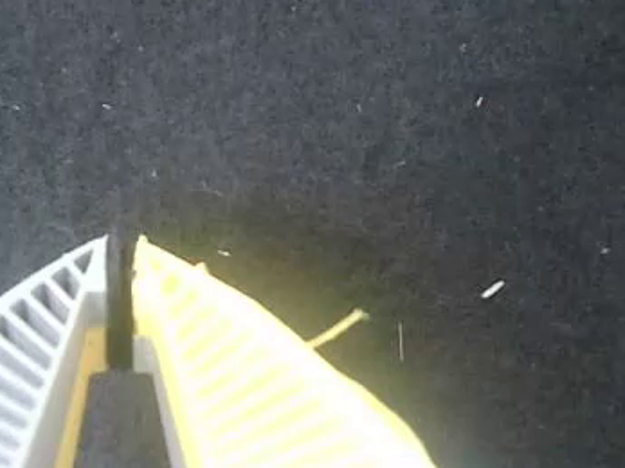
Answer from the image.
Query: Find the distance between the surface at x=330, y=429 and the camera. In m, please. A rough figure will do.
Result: Maybe 0.09 m.
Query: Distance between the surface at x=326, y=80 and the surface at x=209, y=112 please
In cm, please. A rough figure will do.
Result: Roughly 2 cm in a straight line.
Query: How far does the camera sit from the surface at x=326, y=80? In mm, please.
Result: About 144 mm from the camera.
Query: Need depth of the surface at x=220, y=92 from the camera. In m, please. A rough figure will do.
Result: 0.14 m from the camera.
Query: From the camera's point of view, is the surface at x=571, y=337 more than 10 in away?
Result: no
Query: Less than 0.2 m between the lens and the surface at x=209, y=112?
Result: yes
